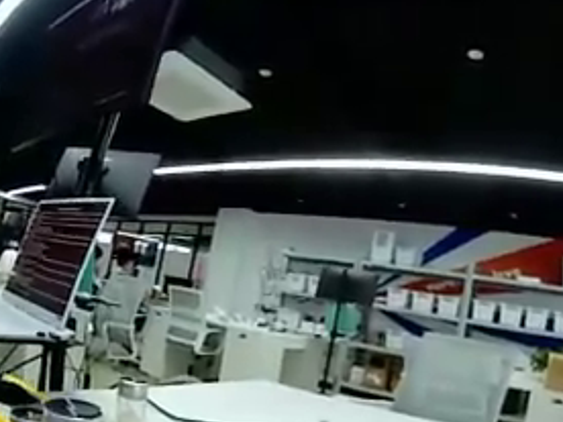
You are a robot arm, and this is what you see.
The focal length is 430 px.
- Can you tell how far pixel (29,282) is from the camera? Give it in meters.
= 0.781
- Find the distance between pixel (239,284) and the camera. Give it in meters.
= 5.754
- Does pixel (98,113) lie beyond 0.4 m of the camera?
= yep
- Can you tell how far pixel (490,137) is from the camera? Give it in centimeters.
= 327.5
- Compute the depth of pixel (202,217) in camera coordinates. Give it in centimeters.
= 608.1
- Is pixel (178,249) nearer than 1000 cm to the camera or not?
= yep
